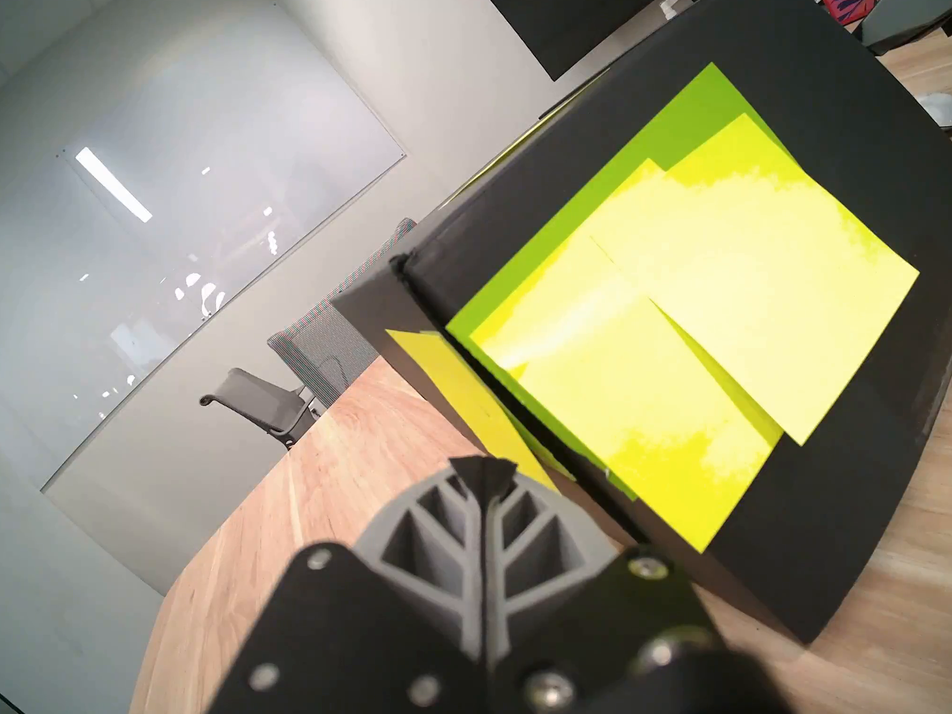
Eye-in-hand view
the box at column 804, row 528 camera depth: 0.111 m
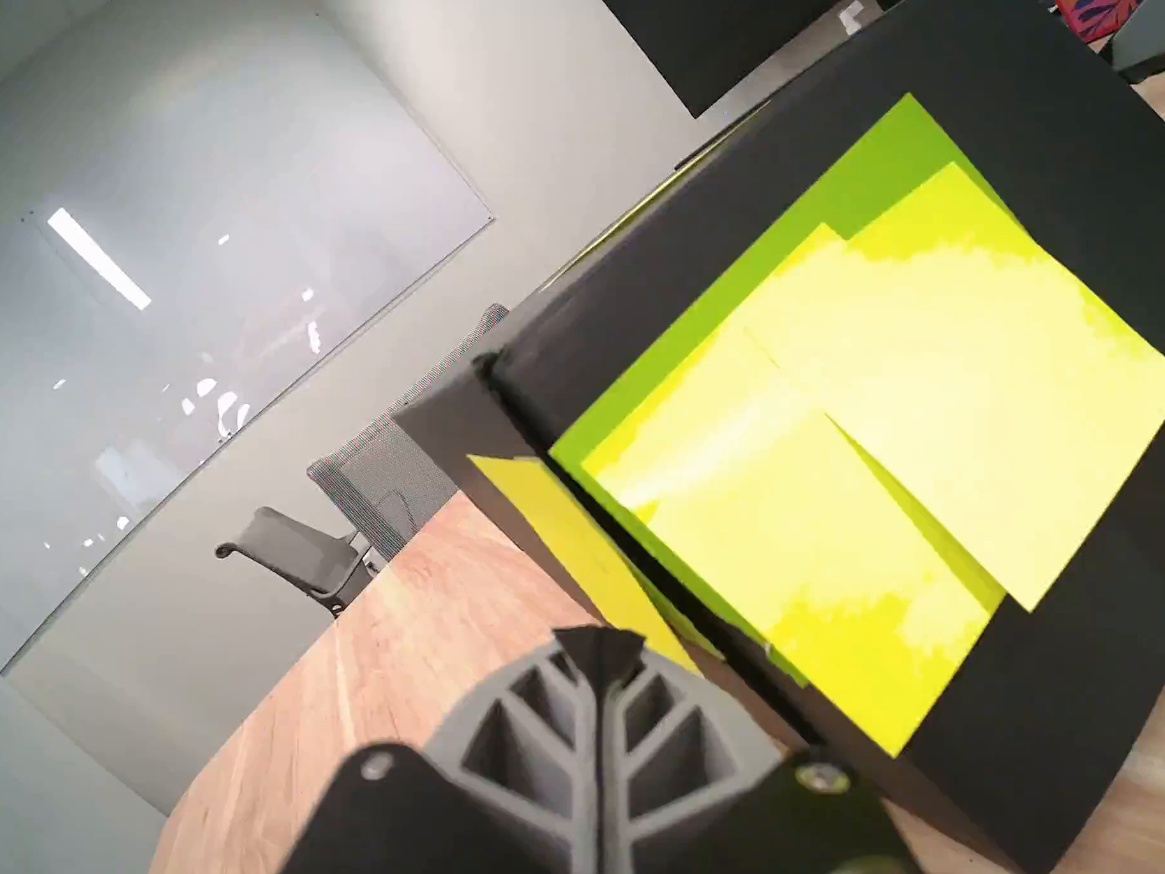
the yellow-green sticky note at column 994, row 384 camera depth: 0.119 m
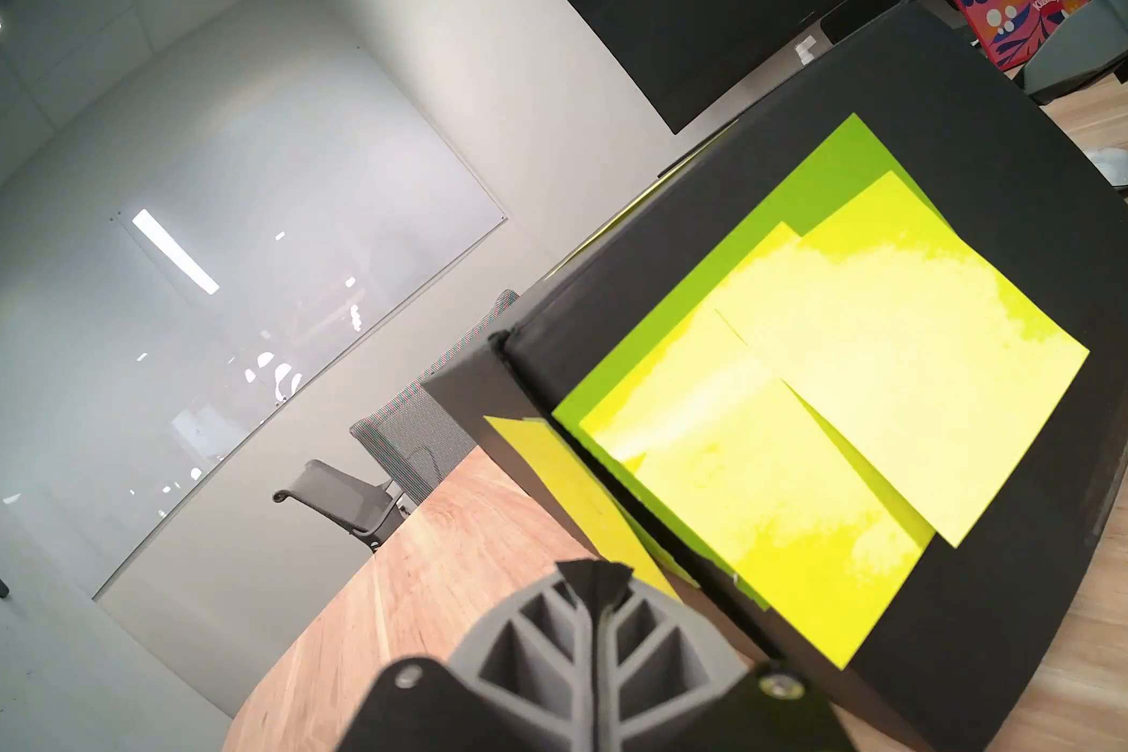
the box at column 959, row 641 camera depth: 0.111 m
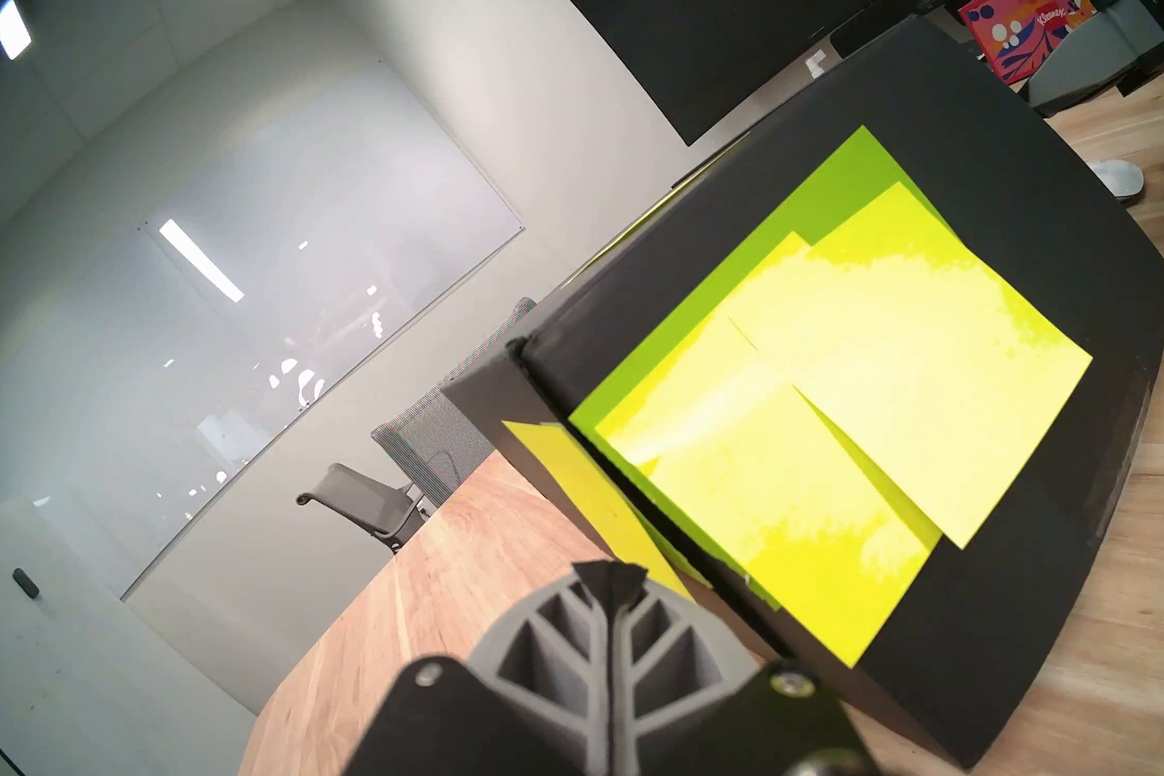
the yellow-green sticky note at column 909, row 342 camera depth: 0.129 m
